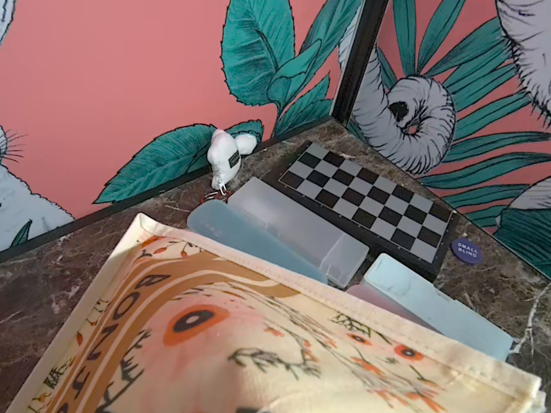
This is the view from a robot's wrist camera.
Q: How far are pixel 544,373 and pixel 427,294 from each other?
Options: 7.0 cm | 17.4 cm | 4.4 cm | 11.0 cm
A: 17.4 cm
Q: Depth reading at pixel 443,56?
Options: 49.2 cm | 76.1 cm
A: 76.1 cm
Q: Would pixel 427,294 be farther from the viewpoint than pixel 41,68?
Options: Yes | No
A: Yes
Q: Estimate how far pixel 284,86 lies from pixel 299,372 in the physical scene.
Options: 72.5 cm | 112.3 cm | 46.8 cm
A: 72.5 cm
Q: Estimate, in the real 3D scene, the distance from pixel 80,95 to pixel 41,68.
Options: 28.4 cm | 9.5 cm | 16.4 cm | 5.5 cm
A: 5.5 cm
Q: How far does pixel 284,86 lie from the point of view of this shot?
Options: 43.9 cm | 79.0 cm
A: 79.0 cm
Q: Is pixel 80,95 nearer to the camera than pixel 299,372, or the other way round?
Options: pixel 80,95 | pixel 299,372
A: pixel 299,372
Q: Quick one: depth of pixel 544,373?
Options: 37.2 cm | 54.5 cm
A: 54.5 cm
